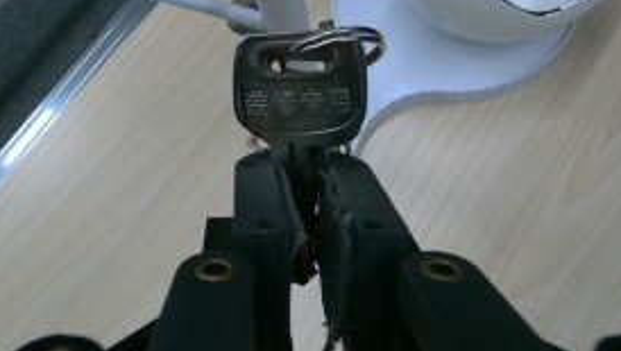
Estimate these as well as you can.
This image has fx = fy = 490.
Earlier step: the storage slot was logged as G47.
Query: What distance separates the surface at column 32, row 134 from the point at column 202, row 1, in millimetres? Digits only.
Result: 1139
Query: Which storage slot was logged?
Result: The logged storage slot was G47.
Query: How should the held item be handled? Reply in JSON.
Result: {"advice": "Keep a firm grip so it doesn't twist or slip."}
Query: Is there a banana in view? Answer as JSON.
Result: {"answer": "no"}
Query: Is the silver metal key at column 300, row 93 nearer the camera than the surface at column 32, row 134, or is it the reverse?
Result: silver metal key at column 300, row 93
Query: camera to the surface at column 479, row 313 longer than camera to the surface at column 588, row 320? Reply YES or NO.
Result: NO.
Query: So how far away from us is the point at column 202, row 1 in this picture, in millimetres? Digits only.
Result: 210
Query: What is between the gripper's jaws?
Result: A key
